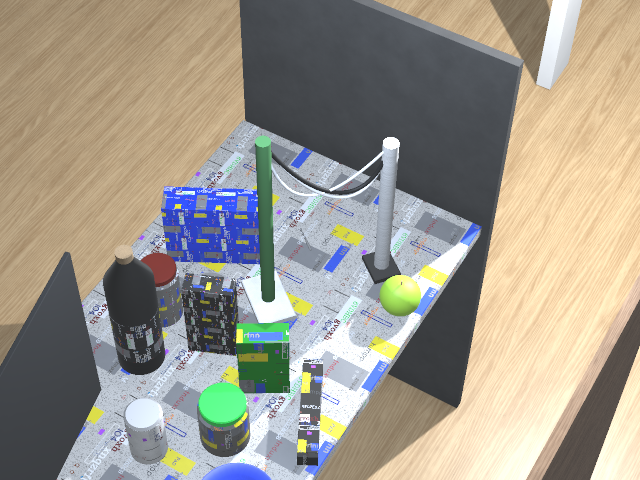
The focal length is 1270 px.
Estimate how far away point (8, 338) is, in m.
3.261
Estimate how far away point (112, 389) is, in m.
2.317
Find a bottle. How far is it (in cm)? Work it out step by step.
Position in the image: (134, 313)
Edges: (109, 314), (157, 305)
Span in the image = √((157 - 109)² + (314 - 305)²) = 49 px
Real span ≈ 8.4 cm
Depth = focal length · real span / span in the image = 1270 · 8.4 / 49 = 217.7 cm
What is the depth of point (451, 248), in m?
2.532
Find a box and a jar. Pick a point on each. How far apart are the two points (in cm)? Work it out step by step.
Box: at (210, 313), depth ≈ 226.8 cm
Jar: at (223, 419), depth ≈ 214.7 cm
Gap across the image ≈ 17.5 cm
Depth gap = 226.8 - 214.7 = 12.1 cm
Straight-line distance = √(gap across the image² + depth gap²) = √(17.5² + 12.1²) = 21.3 cm
